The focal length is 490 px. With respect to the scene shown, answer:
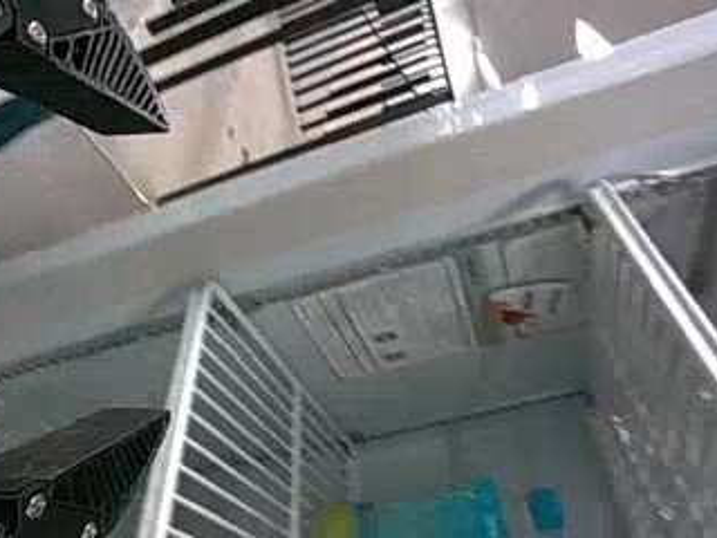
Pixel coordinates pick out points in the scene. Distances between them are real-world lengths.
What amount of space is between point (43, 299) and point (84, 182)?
91.6cm

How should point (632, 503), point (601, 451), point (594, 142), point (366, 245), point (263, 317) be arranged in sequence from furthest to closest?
1. point (601, 451)
2. point (632, 503)
3. point (263, 317)
4. point (366, 245)
5. point (594, 142)

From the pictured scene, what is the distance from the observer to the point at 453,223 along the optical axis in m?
0.355

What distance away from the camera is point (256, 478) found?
1.301ft

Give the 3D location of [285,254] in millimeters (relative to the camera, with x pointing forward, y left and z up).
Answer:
(367, 55, 11)

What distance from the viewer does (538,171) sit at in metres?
0.328

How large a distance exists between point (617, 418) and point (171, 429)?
381 millimetres

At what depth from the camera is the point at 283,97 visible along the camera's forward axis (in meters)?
3.410

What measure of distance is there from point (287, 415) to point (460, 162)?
0.274 metres

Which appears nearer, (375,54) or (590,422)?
(590,422)

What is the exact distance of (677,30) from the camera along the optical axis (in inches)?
11.36

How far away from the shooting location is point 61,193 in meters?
1.116

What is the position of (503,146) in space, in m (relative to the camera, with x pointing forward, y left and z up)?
(0.313, -0.092, 0.078)

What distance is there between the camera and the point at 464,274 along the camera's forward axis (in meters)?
0.396

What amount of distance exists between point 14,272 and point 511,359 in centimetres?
45.1

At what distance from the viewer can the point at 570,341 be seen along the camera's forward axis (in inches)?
18.67

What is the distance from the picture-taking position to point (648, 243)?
0.268m

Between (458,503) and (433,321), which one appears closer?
(458,503)

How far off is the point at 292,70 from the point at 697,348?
4.244m

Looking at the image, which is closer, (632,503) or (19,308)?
(19,308)

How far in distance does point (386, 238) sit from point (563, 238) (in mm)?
136

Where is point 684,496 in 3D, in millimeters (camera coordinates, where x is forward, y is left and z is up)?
(323, -213, -149)

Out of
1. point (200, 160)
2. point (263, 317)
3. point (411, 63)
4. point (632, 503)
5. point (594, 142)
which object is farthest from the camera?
point (411, 63)
